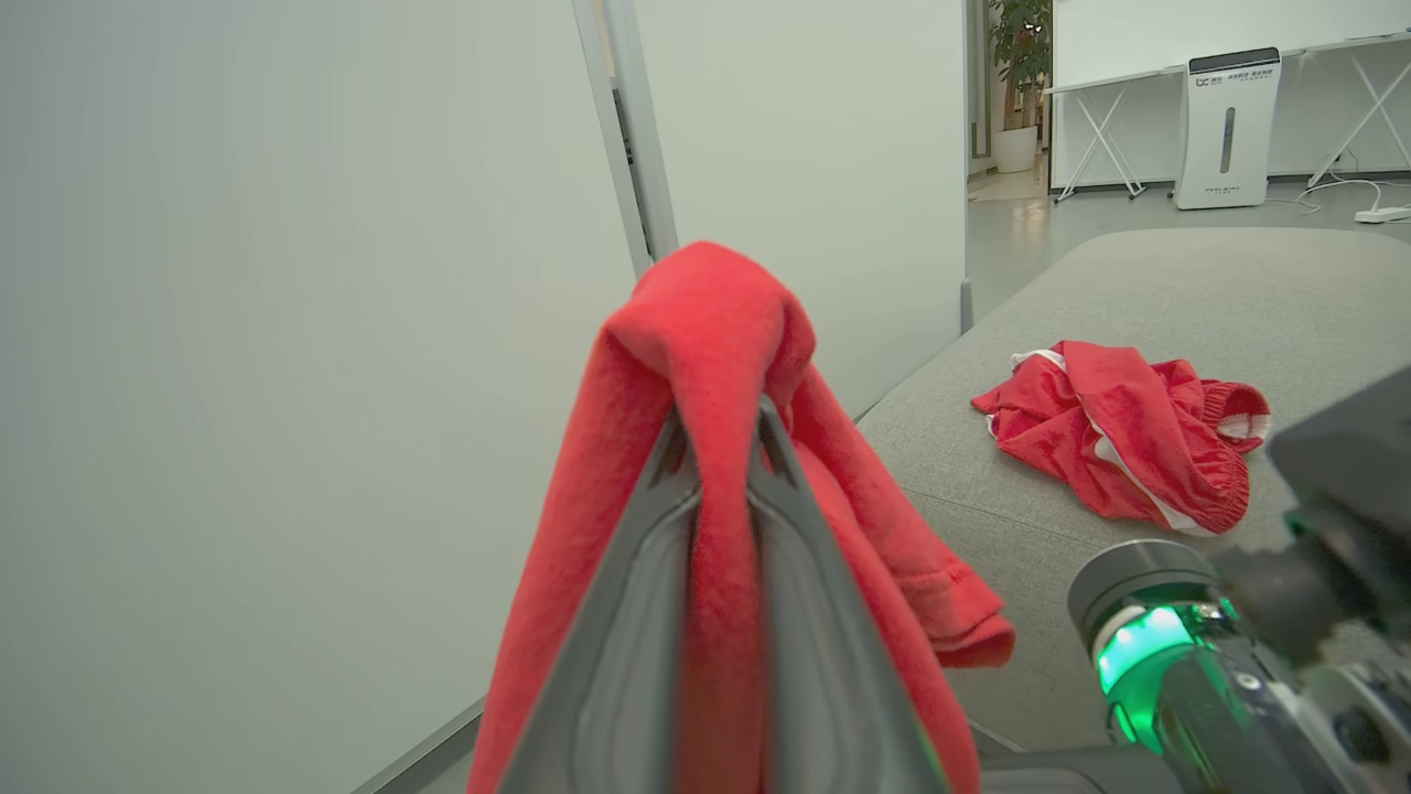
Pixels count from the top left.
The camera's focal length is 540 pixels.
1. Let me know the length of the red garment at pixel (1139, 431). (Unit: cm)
It's about 20.9cm long.
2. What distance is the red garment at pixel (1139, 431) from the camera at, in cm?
Close to 37.3cm.
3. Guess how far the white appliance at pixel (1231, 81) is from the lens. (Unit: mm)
Its depth is about 2378mm.
